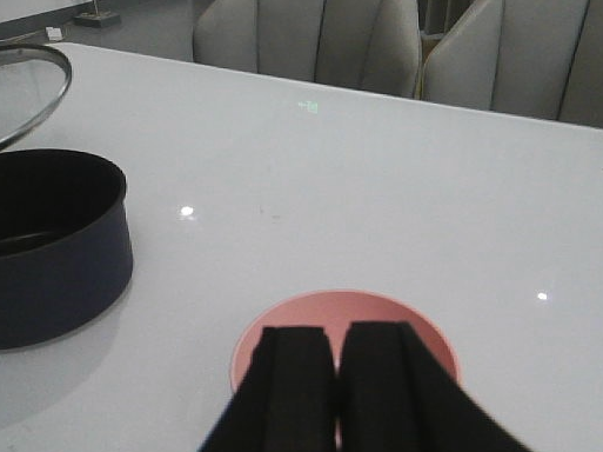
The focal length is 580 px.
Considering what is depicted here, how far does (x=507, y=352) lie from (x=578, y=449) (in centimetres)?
8.5

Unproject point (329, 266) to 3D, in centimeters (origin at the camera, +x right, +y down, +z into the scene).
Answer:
(2.6, 3.7, 52.4)

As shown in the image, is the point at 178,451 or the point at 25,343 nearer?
the point at 178,451

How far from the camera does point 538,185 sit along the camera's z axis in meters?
0.655

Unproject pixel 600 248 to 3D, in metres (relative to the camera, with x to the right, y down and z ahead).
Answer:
(0.286, 0.022, 0.548)

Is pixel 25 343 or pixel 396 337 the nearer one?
pixel 396 337

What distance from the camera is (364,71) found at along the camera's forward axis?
1.157 metres

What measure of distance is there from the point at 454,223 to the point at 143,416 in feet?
1.150

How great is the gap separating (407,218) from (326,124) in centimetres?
26.2

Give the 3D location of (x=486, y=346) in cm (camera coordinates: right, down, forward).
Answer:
(14.0, 9.1, 43.8)

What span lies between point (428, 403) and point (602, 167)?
2.308 feet

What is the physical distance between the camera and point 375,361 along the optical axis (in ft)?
0.342

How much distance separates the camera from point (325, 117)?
82.6cm

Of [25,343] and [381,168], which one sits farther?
[381,168]

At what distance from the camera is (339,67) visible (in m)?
1.207

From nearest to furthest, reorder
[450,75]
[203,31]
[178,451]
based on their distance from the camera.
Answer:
[178,451] < [450,75] < [203,31]

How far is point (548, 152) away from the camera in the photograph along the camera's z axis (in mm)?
727

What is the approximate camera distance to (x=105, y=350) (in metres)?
0.436

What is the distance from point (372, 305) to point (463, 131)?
1.507ft

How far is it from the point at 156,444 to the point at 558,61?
3.212 feet

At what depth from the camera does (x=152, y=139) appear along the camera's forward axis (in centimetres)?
75.7

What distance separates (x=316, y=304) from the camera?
0.402 m

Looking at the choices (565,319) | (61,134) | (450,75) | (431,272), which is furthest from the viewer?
(450,75)
